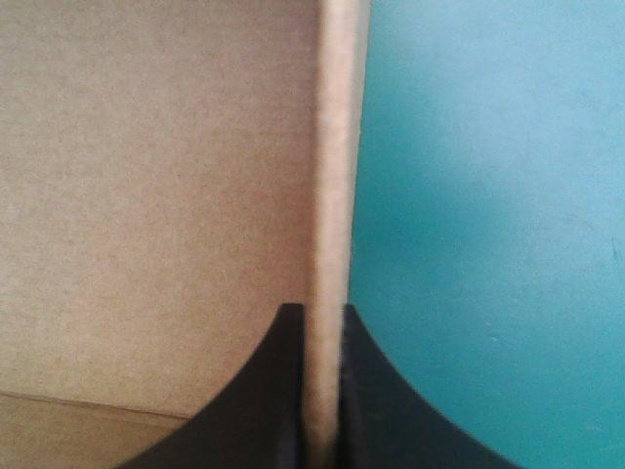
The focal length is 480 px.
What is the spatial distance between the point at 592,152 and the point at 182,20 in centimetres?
13.5

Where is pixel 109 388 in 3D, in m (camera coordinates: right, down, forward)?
(-0.077, 0.068, 0.187)

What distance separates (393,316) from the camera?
0.171m

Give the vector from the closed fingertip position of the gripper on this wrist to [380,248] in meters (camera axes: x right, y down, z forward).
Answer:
(0.022, -0.020, 0.043)

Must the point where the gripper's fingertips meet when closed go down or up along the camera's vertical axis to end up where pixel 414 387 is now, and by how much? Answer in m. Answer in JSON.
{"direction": "down", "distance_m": 0.032}

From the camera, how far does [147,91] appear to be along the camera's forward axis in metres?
0.164

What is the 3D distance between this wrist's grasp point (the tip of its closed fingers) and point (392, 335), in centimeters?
5.9

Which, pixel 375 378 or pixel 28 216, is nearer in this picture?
pixel 375 378

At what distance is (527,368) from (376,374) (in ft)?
0.347

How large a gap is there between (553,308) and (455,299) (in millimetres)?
31

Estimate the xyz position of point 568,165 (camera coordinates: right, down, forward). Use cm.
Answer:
(7.9, -1.4, 14.9)

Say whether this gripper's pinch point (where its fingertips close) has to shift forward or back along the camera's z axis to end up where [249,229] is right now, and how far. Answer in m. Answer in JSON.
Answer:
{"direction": "forward", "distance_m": 0.045}

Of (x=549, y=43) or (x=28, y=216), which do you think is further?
(x=28, y=216)

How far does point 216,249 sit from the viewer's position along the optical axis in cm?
17.0

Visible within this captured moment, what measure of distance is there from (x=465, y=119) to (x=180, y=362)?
0.132 m

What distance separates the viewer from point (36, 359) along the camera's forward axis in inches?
7.47

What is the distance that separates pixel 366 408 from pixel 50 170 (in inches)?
5.89

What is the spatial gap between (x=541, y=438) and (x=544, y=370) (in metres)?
0.027

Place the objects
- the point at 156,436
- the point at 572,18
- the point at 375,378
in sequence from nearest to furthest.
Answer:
the point at 375,378 < the point at 572,18 < the point at 156,436

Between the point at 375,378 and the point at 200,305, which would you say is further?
the point at 200,305

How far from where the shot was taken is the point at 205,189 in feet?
0.547

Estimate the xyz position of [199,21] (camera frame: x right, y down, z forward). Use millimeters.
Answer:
(-36, -61, 157)

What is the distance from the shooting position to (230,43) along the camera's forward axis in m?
0.156

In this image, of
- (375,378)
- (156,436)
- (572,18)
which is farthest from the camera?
(156,436)

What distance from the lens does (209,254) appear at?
0.561 ft

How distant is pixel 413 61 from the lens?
0.488 feet

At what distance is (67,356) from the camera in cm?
18.7
